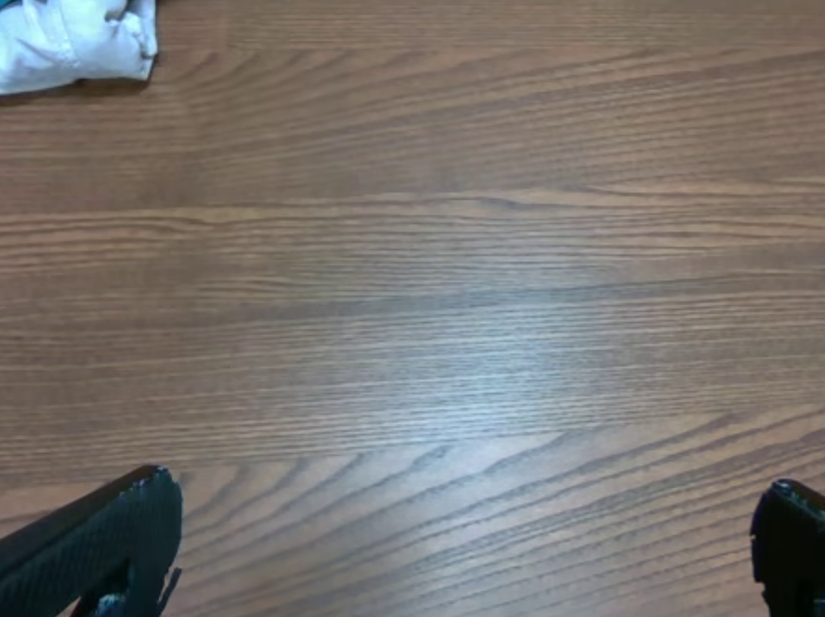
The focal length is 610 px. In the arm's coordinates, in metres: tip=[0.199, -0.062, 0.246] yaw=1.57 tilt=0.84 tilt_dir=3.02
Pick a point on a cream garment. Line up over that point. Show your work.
Cream garment: pixel (68, 34)
Where the gripper would land: (404, 518)
Offset right in the image ≈ -0.213 m
Offset up in the image ≈ 0.266 m
Image right, in the arm's axes = (cos(yaw), sin(yaw)) = (cos(1.57), sin(1.57)) = (0.001, 1.000)
Image up, in the arm's axes = (-sin(yaw), cos(yaw)) = (-1.000, 0.001)
Move = offset right × image right + offset up × image up = -0.213 × (0.001, 1.000) + 0.266 × (-1.000, 0.001) = (-0.266, -0.213) m
Goal = tip + move = (0.199, -0.062) + (-0.266, -0.213) = (-0.067, -0.275) m
Distance to move = √((-0.266)² + (-0.213)²) = 0.341 m
Lined up already (within 0.02 m)? 0.341 ≥ 0.02, so no
